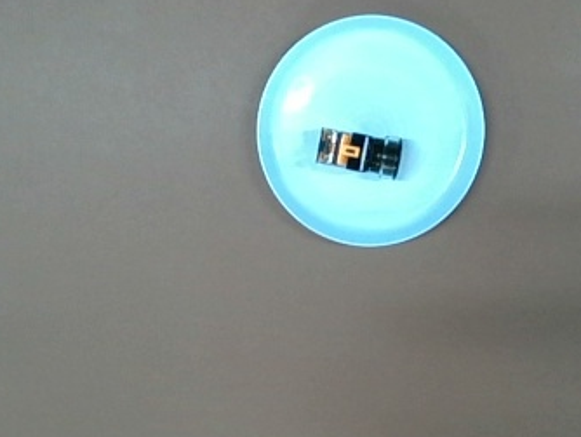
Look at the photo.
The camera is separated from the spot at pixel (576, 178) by 0.55 m.
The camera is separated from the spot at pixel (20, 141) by 0.61 m.
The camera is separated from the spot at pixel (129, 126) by 0.59 m.
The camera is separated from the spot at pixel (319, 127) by 0.57 m.
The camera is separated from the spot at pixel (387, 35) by 0.55 m.
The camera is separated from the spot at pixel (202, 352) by 0.61 m.
